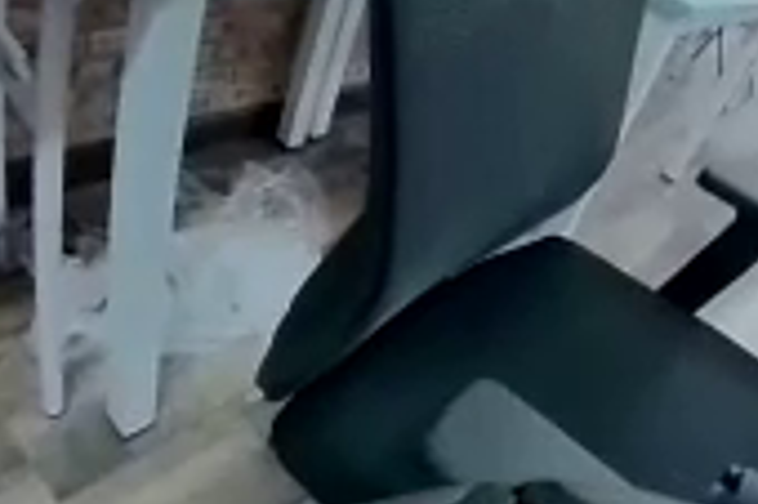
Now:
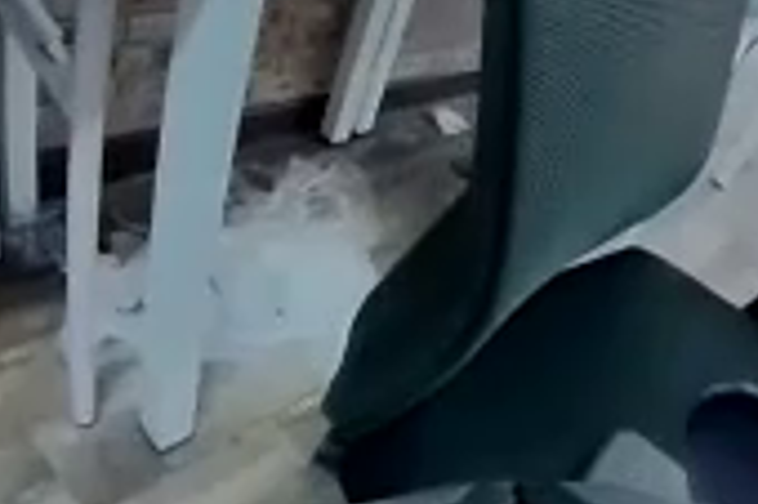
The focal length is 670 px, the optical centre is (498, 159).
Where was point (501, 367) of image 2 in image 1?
[422, 345]
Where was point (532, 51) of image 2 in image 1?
[408, 74]
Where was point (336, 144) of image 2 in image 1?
[291, 148]
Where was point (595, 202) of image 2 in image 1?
[485, 202]
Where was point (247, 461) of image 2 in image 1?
[205, 445]
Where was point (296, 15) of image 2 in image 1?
[249, 26]
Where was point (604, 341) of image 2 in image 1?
[521, 326]
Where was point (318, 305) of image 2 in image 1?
[271, 299]
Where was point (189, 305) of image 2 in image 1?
[149, 302]
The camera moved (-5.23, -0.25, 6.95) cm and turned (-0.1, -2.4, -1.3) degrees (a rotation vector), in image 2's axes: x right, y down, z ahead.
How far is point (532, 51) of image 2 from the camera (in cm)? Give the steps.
Same point in image 1: (408, 74)
Lens distortion: small
Without the rotation = (408, 74) rotated by (0.1, 2.4, 1.3) degrees = (438, 72)
Shift in x = 438 - 532 = -94 px
Pixels from centre = 438 - 498 = -60 px
Depth = (focal length * move right - pixels from centre * move ahead) / shift = (670 * (-5.23) - (-60) * 6.95) / (-94) = (-3504.1 - (-417)) / (-94) = -3087.1 / (-94) = 32.8 cm
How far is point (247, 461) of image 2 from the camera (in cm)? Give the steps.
Same point in image 1: (205, 445)
Lens distortion: too large to triangulate
Estimated depth ~ 83.2 cm
